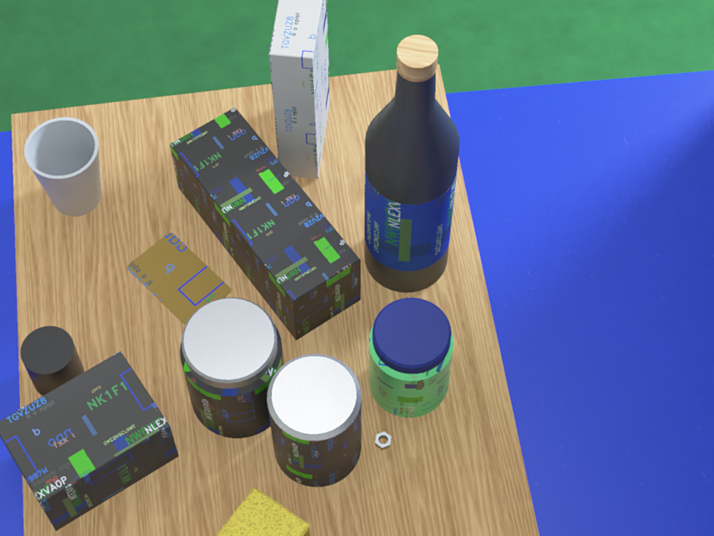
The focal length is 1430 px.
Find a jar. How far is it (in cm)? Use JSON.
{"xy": [410, 357], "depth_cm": 114.2}
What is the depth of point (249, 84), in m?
2.170
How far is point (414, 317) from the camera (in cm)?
115.9
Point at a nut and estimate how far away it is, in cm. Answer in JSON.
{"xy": [383, 436], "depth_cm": 121.4}
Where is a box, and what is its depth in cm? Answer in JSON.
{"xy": [300, 84], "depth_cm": 121.7}
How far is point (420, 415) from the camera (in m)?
1.217
